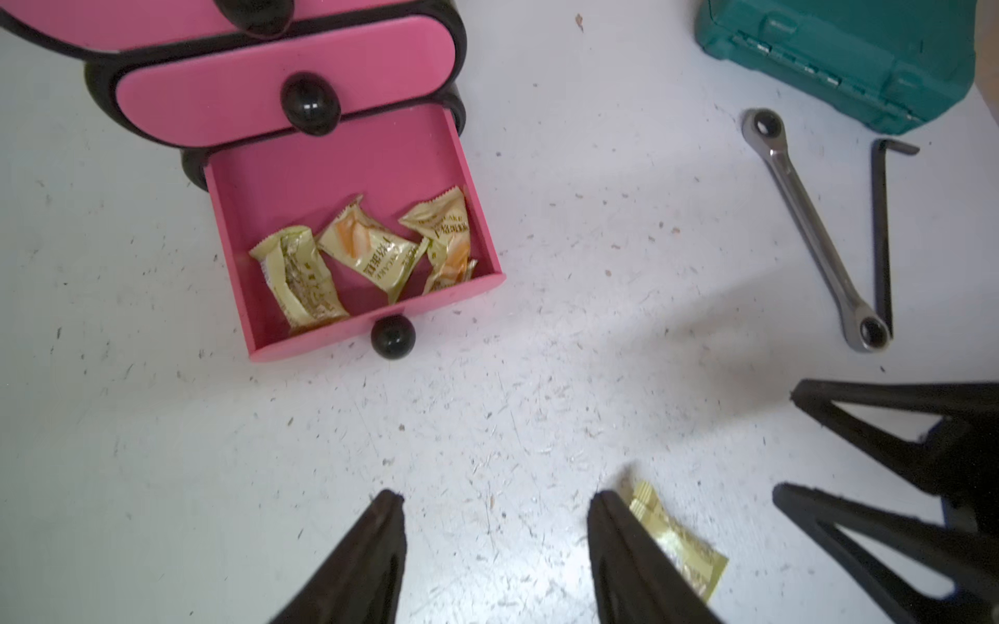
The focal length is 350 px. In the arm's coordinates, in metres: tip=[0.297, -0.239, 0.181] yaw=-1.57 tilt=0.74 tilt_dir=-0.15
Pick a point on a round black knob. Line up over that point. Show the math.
Round black knob: at (393, 332)
Where the gripper would land: (468, 445)
Gap right in the picture ≈ -0.054 m
Gap up in the picture ≈ 0.072 m
Picture right, in the arm's axes = (cos(yaw), sin(yaw)) = (cos(-1.57), sin(-1.57)) = (0.001, -1.000)
Picture up, in the arm's axes = (-sin(yaw), cos(yaw)) = (1.000, 0.001)
Move = gap right × picture right + gap up × picture up = -0.054 × (0.001, -1.000) + 0.072 × (1.000, 0.001) = (0.072, 0.054) m
Target = tip + move = (0.297, -0.239) + (0.072, 0.054) = (0.369, -0.185) m
Length of the move = √(0.072² + 0.054²) = 0.090 m
Lined up before the move (within 0.02 m)? 0.090 ≥ 0.02, so no
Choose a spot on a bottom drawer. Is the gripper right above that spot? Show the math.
Bottom drawer: at (286, 180)
Where the gripper would land: (468, 445)
Gap right in the picture ≈ -0.146 m
Gap up in the picture ≈ 0.187 m
Picture right, in the arm's axes = (cos(yaw), sin(yaw)) = (cos(-1.57), sin(-1.57)) = (0.001, -1.000)
Picture up, in the arm's axes = (-sin(yaw), cos(yaw)) = (1.000, 0.001)
Move = gap right × picture right + gap up × picture up = -0.146 × (0.001, -1.000) + 0.187 × (1.000, 0.001) = (0.187, 0.146) m
Target = tip + move = (0.297, -0.239) + (0.187, 0.146) = (0.484, -0.093) m
Length of the move = √(0.187² + 0.146²) = 0.237 m
Lined up (within 0.02 m)? 0.237 ≥ 0.02, so no
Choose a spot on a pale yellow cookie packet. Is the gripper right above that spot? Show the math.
Pale yellow cookie packet: at (296, 271)
Where the gripper would land: (468, 445)
Gap right in the picture ≈ -0.118 m
Gap up in the picture ≈ 0.107 m
Picture right, in the arm's axes = (cos(yaw), sin(yaw)) = (cos(-1.57), sin(-1.57)) = (0.001, -1.000)
Picture up, in the arm's axes = (-sin(yaw), cos(yaw)) = (1.000, 0.001)
Move = gap right × picture right + gap up × picture up = -0.118 × (0.001, -1.000) + 0.107 × (1.000, 0.001) = (0.107, 0.118) m
Target = tip + move = (0.297, -0.239) + (0.107, 0.118) = (0.404, -0.121) m
Length of the move = √(0.107² + 0.118²) = 0.159 m
Lined up (within 0.02 m)? 0.159 ≥ 0.02, so no
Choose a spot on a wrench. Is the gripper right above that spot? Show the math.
Wrench: at (865, 330)
Where the gripper would land: (468, 445)
Gap right in the picture ≈ 0.344 m
Gap up in the picture ≈ 0.085 m
Picture right, in the arm's axes = (cos(yaw), sin(yaw)) = (cos(-1.57), sin(-1.57)) = (0.001, -1.000)
Picture up, in the arm's axes = (-sin(yaw), cos(yaw)) = (1.000, 0.001)
Move = gap right × picture right + gap up × picture up = 0.344 × (0.001, -1.000) + 0.085 × (1.000, 0.001) = (0.085, -0.344) m
Target = tip + move = (0.297, -0.239) + (0.085, -0.344) = (0.382, -0.583) m
Length of the move = √(0.085² + (-0.344)²) = 0.354 m
Lined up (within 0.02 m)? 0.354 ≥ 0.02, so no
